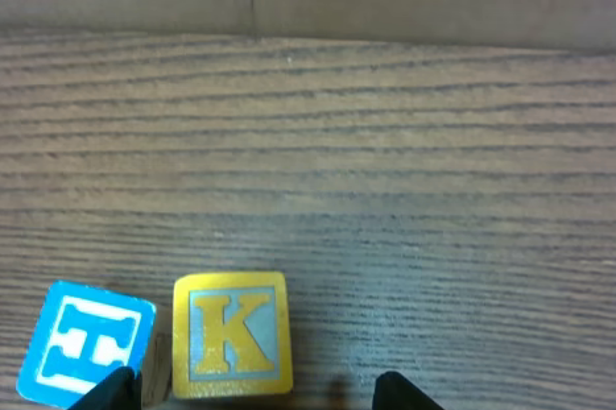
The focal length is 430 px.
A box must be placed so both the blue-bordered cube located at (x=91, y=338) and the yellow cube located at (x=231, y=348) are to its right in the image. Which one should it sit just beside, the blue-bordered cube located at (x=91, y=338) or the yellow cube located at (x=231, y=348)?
The blue-bordered cube
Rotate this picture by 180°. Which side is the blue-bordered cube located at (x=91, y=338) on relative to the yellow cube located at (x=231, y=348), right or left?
Right
